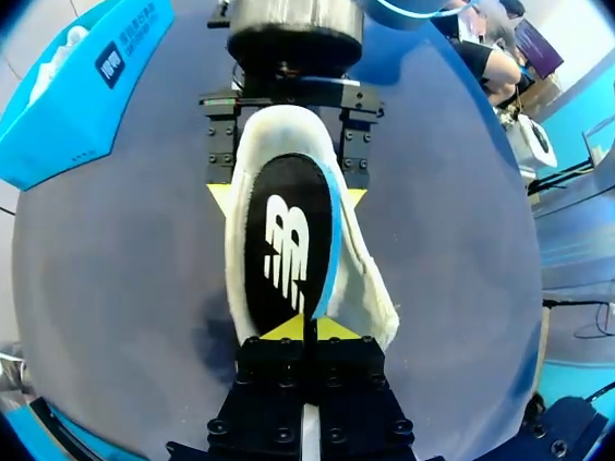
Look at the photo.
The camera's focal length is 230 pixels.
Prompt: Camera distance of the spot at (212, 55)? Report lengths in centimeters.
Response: ~24.6 centimeters

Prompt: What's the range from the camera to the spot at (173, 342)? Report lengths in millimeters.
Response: ~174 millimeters

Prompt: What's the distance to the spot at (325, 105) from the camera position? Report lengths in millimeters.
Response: ~137 millimeters

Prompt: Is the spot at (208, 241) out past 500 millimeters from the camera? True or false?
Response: False

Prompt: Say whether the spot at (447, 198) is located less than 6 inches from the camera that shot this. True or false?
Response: False

